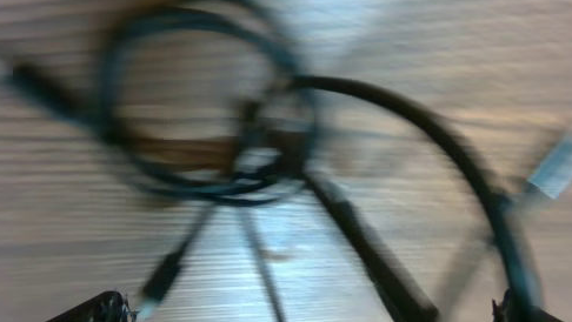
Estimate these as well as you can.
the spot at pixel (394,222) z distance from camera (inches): 8.7
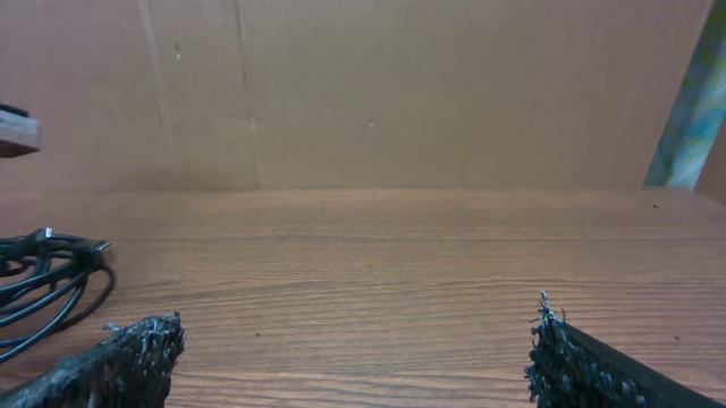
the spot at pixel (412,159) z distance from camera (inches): 24.4
